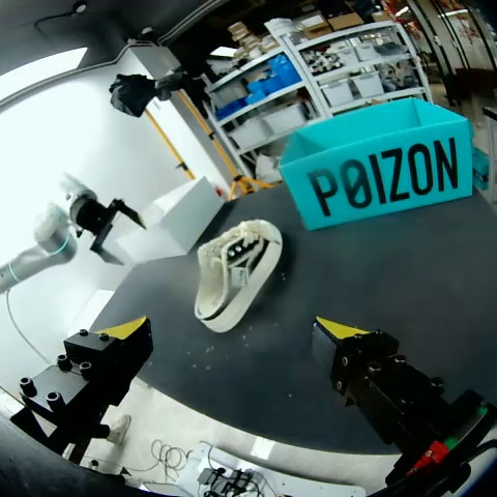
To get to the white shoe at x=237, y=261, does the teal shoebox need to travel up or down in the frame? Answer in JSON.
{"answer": "down"}
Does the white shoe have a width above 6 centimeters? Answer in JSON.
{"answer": true}
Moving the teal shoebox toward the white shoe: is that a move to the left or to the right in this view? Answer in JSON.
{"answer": "left"}
